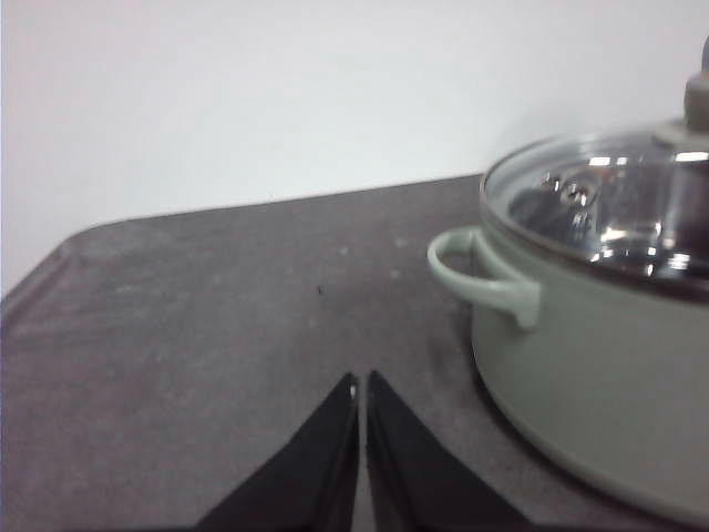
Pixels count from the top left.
1. Guess how far pixel (379, 384) is from the lens.
12.0 centimeters.
2. What is the true 3D distance from pixel (242, 84) to pixel (218, 368)?
42.6 centimeters.
3. Which is closer to where the photo was taken from, pixel (100, 99) or pixel (504, 314)?
Pixel (504, 314).
4. What is the Euclidean distance between pixel (504, 314) and pixel (481, 142)?
53.2 centimeters.
5. Is pixel (242, 84) nearer than 120 centimeters to the camera or not?
Yes.
6. Determine whether pixel (340, 276) is positioned farther from the camera than pixel (218, 368).
Yes.
